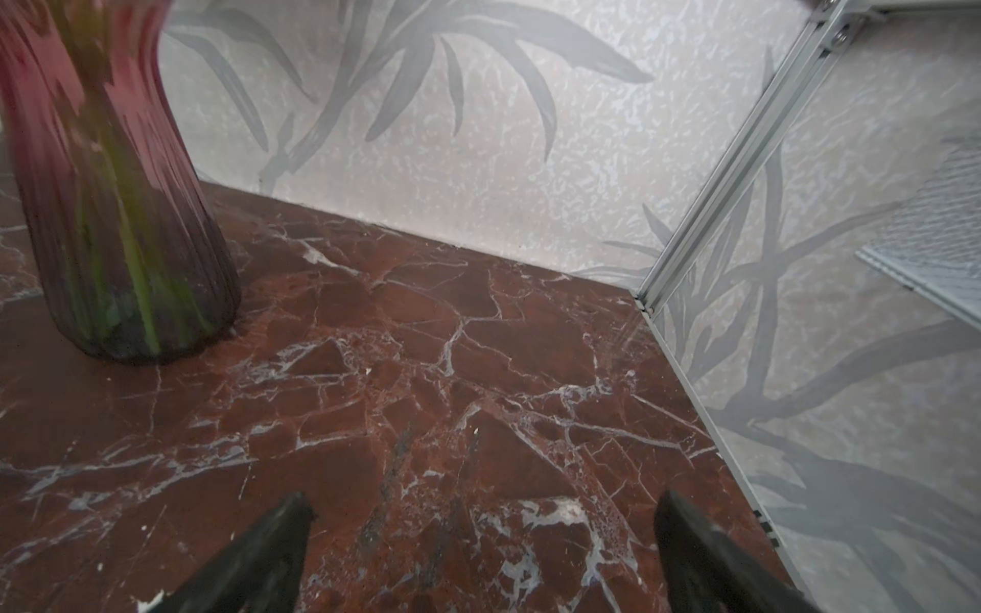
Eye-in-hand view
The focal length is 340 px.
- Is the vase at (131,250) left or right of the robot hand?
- Left.
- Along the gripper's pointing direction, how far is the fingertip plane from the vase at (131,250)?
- 13.5 centimetres.
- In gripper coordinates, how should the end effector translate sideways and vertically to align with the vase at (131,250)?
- Left: 21.1 centimetres / up: 2.5 centimetres.
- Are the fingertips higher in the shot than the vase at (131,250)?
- No.
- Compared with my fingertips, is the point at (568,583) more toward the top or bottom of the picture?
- Bottom.
